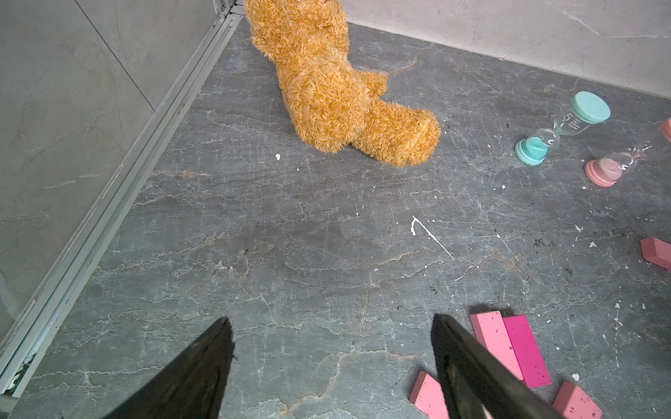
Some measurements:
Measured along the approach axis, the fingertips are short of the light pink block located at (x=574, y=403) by 2 inches.
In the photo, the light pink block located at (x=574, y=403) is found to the right of the gripper.
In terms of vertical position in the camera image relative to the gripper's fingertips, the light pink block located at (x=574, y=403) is further down.
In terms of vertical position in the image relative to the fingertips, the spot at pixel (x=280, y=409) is further down.
